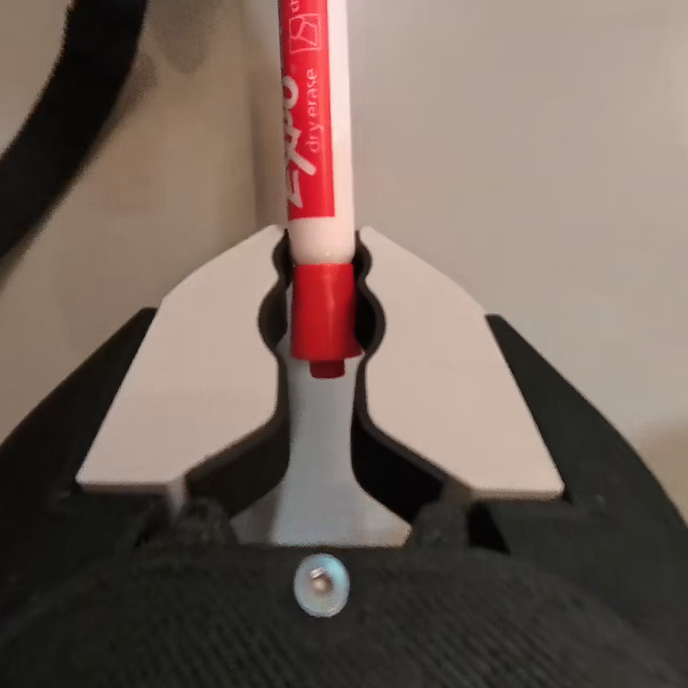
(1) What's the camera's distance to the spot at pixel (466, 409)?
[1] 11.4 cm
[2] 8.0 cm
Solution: 2
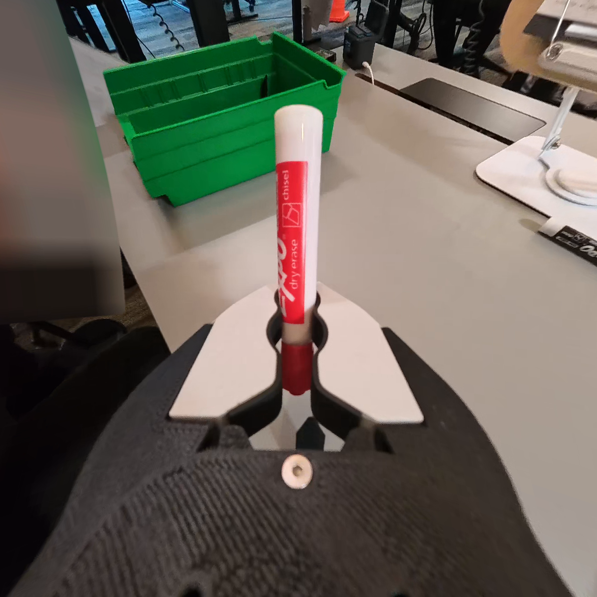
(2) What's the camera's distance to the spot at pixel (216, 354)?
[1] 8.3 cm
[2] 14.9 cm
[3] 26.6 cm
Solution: 1
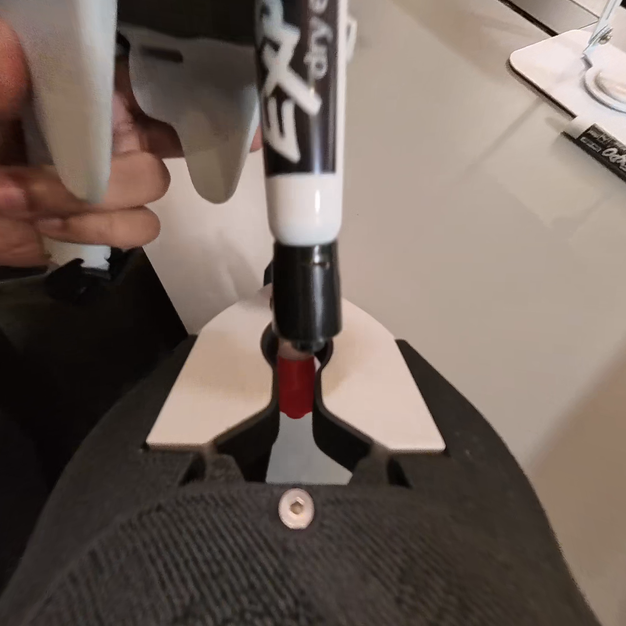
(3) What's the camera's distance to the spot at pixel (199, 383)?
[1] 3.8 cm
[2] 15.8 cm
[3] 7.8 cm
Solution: 3
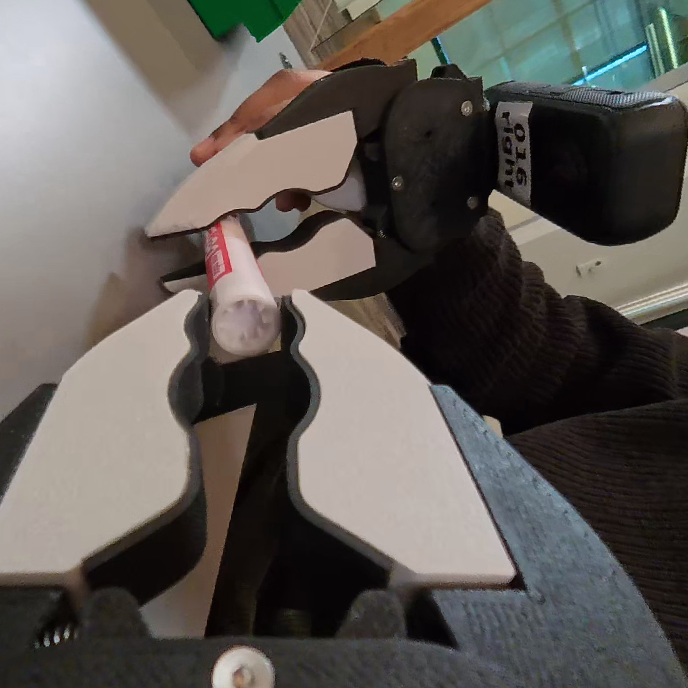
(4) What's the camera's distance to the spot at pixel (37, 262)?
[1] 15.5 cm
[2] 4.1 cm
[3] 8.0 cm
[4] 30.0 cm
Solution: 1
